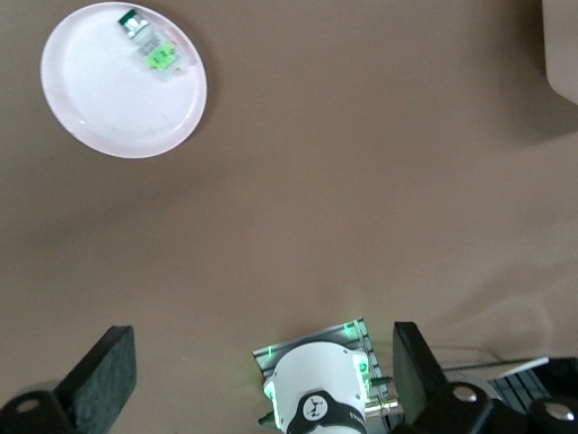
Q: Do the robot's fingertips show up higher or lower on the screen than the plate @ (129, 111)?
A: lower
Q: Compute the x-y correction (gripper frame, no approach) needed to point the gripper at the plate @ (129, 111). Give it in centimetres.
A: left: 19.3 centimetres and up: 9.8 centimetres
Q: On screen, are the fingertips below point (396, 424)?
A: no
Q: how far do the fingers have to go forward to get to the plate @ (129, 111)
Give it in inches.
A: 15.0 inches
